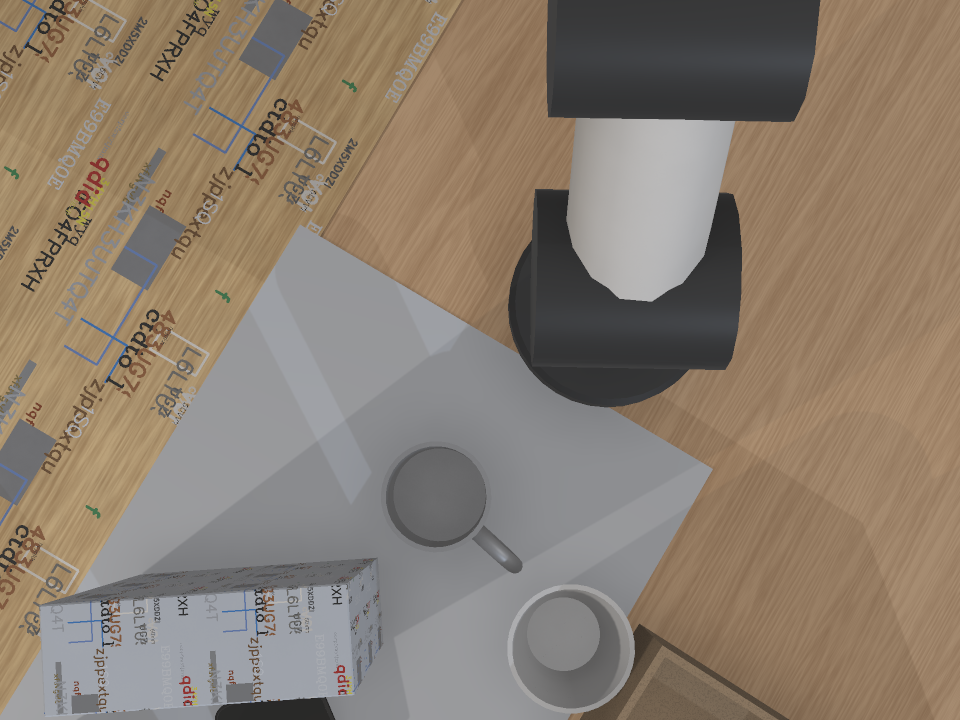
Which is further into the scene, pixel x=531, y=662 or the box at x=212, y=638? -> Pixel x=531, y=662.
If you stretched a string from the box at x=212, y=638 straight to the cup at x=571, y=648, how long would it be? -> 29.3 centimeters
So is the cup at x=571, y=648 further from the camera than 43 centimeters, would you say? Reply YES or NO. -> YES
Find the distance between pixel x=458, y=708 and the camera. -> That's 94.4 centimeters.
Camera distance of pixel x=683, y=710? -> Approximately 94.1 centimeters.
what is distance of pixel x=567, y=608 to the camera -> 94.5 centimeters, roughly.
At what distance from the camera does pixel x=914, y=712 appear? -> Approximately 94.4 centimeters.
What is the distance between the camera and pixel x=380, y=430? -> 95.8 centimeters.
